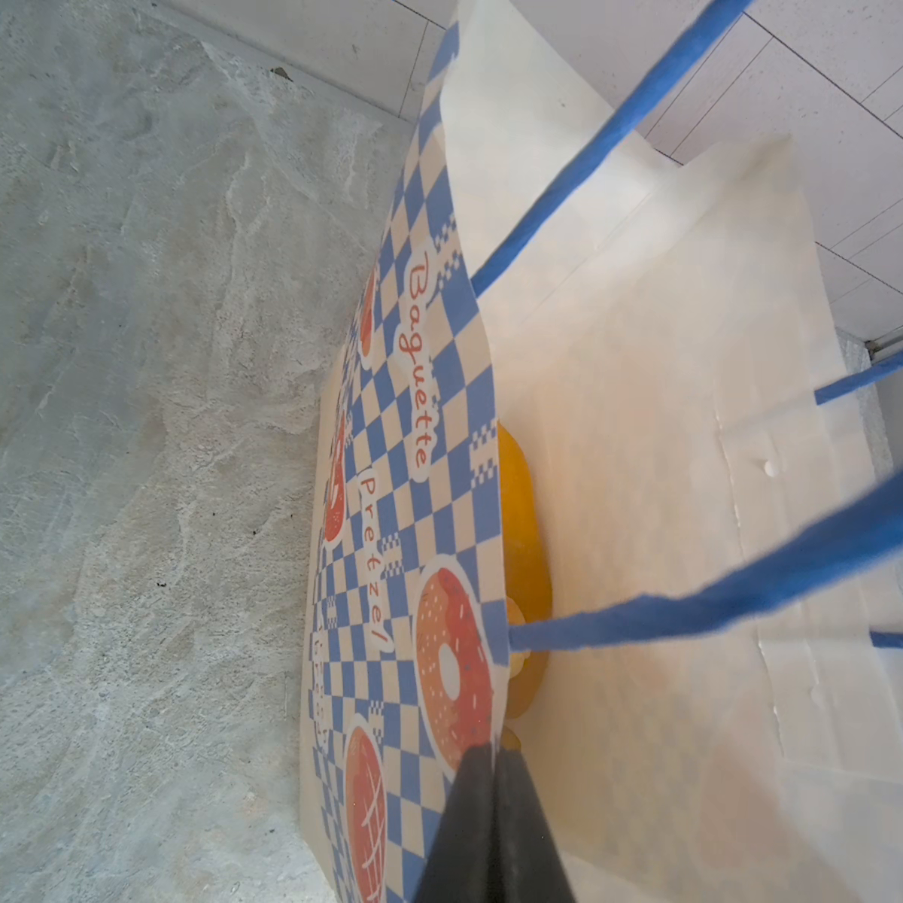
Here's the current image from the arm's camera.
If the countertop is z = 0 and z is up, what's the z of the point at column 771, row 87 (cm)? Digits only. 15.5
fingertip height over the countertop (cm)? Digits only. 26.7
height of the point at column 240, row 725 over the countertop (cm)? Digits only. 0.0
